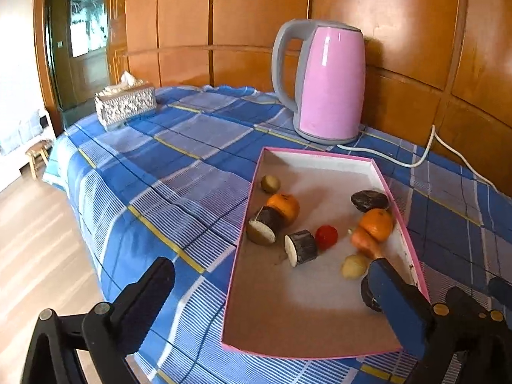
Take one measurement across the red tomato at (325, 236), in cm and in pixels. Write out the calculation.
Physical size: about 2.6 cm
Edge pixels: (320, 226), (331, 247)
Size in pixels = sqrt((331 - 320)^2 + (247 - 226)^2) = 24 px
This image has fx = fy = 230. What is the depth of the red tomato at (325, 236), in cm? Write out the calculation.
Depth = focal length * physical size / size in pixels = 230 * 2.6 / 24 = 24.9 cm
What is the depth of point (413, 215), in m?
0.305
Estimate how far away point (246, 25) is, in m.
0.600
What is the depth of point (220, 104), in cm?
62.8
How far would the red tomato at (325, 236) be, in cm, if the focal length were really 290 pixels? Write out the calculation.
Depth = focal length * physical size / size in pixels = 290 * 2.6 / 24 = 31.4 cm
